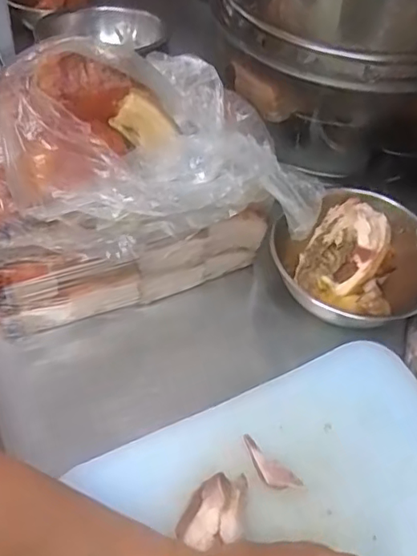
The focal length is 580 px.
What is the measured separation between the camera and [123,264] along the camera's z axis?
549 mm

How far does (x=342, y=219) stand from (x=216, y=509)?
0.321m

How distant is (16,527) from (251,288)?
359mm

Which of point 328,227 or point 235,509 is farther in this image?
point 328,227

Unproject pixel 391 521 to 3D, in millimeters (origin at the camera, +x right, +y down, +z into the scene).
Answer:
(142, 188, 469)

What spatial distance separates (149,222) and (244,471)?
8.71 inches

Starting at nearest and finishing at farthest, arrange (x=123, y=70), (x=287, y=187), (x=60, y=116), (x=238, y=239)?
(x=60, y=116)
(x=123, y=70)
(x=287, y=187)
(x=238, y=239)

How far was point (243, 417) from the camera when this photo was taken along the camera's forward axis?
50.4 centimetres

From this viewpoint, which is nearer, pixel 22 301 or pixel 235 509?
pixel 235 509

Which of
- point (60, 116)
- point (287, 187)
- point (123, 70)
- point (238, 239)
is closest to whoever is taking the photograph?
point (60, 116)

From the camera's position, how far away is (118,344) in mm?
640

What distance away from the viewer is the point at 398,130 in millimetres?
641

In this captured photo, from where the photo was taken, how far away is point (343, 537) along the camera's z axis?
462 millimetres

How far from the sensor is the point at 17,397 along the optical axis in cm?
64.0

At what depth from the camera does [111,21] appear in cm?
75.7

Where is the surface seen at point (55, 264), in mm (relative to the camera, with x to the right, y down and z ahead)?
(-136, -12, 512)

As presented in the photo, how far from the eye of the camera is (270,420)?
0.507 m

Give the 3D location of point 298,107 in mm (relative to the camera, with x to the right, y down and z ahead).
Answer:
(99, -186, 622)

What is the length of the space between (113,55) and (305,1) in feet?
0.715

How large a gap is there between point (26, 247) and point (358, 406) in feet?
1.043

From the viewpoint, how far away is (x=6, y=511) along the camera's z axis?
344mm

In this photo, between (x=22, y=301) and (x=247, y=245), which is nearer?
(x=22, y=301)

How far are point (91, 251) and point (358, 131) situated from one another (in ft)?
1.092
